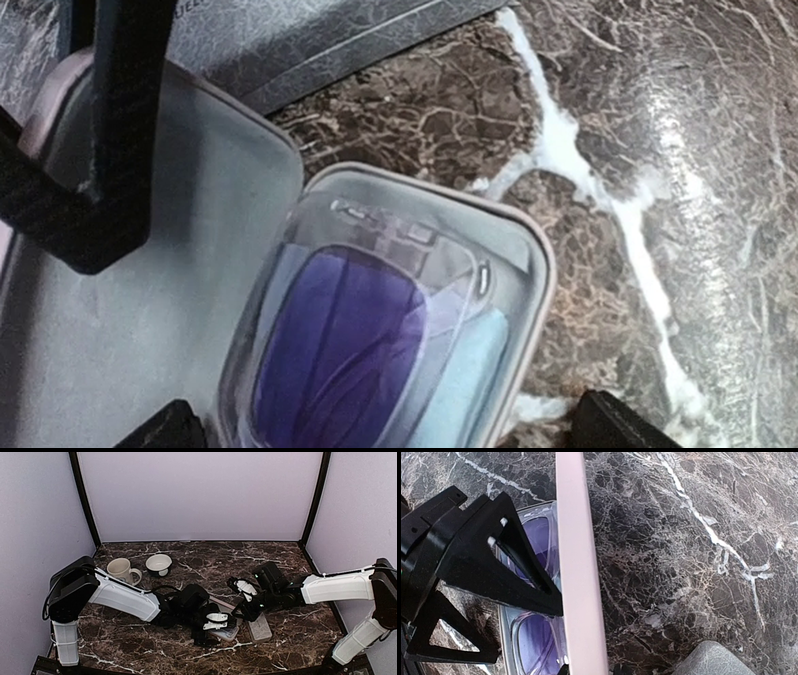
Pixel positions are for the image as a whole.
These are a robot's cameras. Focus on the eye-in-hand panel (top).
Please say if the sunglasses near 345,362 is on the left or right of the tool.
left
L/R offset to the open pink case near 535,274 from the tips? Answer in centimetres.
right by 3.4
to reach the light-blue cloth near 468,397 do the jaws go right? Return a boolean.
True
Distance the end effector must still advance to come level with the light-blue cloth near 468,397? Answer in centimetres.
0.7
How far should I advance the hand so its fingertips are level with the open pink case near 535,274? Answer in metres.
0.025
